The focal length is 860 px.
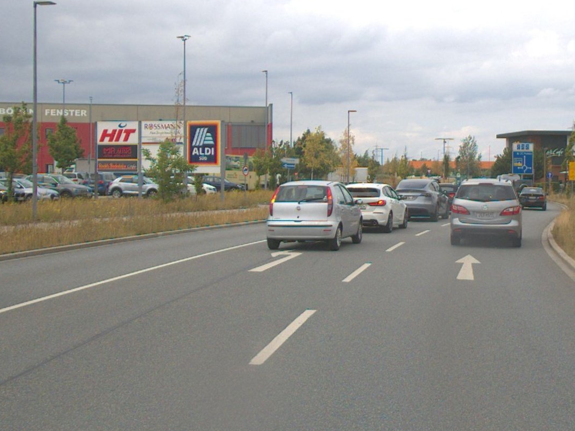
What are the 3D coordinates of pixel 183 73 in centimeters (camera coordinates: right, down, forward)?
(-525, -688, 4426)

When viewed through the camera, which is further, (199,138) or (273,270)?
(199,138)

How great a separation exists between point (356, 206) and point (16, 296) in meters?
10.4

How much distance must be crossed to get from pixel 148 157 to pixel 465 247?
921 inches

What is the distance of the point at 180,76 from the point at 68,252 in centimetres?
2522

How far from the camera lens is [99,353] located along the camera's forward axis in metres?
7.79

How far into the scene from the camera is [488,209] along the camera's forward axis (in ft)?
65.4

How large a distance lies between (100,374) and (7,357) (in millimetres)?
1108

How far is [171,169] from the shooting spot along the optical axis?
135ft

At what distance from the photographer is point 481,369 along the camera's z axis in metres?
7.04

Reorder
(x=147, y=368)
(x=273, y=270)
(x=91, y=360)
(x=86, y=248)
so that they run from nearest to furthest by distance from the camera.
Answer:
1. (x=147, y=368)
2. (x=91, y=360)
3. (x=273, y=270)
4. (x=86, y=248)

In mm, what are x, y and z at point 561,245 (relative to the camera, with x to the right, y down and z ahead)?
(6480, 699, 19946)

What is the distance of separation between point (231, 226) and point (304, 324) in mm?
21662

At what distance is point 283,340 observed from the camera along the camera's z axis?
8.27 meters

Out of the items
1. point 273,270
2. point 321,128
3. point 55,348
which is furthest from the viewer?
point 321,128

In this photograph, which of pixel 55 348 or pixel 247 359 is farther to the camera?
pixel 55 348

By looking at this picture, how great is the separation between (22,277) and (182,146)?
1375 inches

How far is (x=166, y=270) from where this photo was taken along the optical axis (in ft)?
48.9

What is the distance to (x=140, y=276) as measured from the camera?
1409cm

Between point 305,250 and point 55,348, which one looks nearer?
point 55,348

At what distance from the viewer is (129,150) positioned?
50.1 m

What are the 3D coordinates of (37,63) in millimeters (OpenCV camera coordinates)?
(-8461, -4947, 30174)

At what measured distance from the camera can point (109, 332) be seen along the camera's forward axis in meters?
8.83
